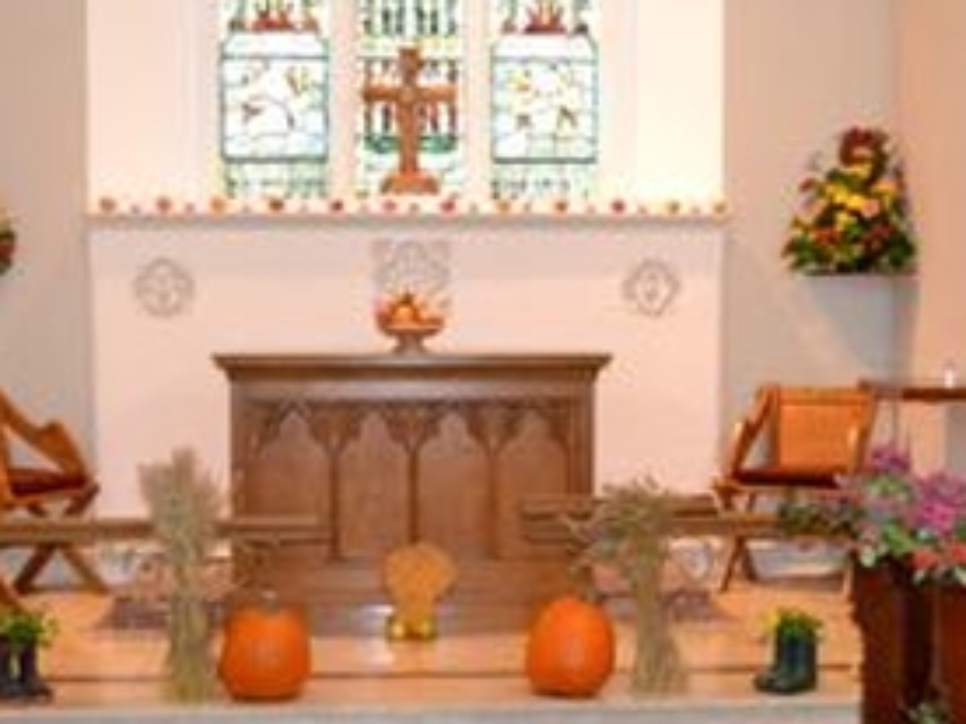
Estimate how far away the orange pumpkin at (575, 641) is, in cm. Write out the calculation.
Edges: (569, 594), (569, 699)
Actual size: about 33.3 cm
Apparent size = 699 - 594 = 105 px
Focal length: about 1860 px
Depth = focal length * actual size / apparent size = 1860 * 33.3 / 105 = 589.9 cm
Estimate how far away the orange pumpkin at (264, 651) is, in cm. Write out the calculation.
Edges: (264, 599), (264, 703)
Actual size: about 32.6 cm
Apparent size = 703 - 599 = 104 px
Depth = focal length * actual size / apparent size = 1860 * 32.6 / 104 = 583.0 cm
